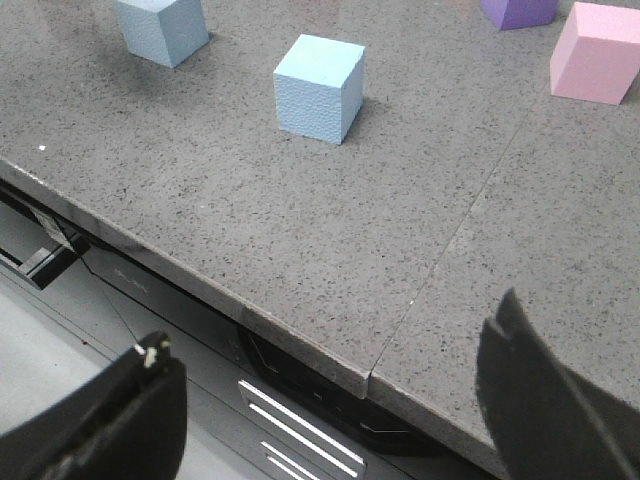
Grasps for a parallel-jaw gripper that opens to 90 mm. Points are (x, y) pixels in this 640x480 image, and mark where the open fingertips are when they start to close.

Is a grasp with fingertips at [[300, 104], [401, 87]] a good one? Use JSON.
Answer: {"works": false, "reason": "finger_hits_object"}

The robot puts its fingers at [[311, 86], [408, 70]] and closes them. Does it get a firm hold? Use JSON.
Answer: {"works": false, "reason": "finger_hits_object"}

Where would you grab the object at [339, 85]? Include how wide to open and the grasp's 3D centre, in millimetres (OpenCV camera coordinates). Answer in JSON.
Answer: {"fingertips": [[271, 103], [370, 82]], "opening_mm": 90, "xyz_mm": [4, -117, 426]}

